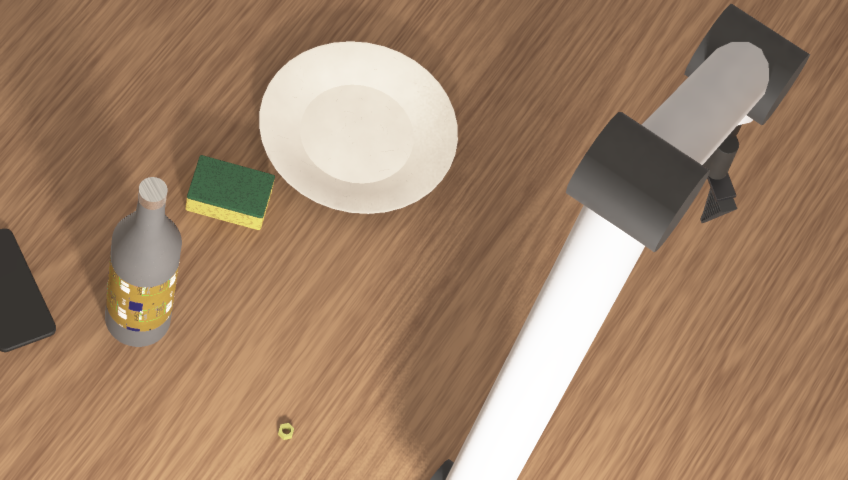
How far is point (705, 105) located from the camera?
219.4cm

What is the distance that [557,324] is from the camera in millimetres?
2216

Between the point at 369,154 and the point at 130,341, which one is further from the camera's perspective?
the point at 369,154

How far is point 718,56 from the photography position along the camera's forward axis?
2317 millimetres

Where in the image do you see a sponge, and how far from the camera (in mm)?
(230, 192), 2806 mm

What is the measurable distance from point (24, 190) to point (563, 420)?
0.69 metres

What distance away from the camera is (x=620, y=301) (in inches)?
112.58

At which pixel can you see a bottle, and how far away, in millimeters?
(143, 269), 2566 millimeters

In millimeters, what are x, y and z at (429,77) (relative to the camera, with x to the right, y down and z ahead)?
(7, -201, 2943)

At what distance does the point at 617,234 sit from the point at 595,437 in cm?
71.4

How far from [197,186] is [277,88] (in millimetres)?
181

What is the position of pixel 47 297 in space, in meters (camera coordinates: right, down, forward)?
(-0.435, 0.066, 2.742)

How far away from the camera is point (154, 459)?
2668 millimetres

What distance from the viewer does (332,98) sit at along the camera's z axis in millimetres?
2927

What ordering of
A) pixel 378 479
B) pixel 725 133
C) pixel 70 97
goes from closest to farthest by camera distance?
1. pixel 725 133
2. pixel 378 479
3. pixel 70 97

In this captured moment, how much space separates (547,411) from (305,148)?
67.0cm

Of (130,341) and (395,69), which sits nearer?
(130,341)

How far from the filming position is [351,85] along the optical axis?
115.75 inches

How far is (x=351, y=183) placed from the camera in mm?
2873
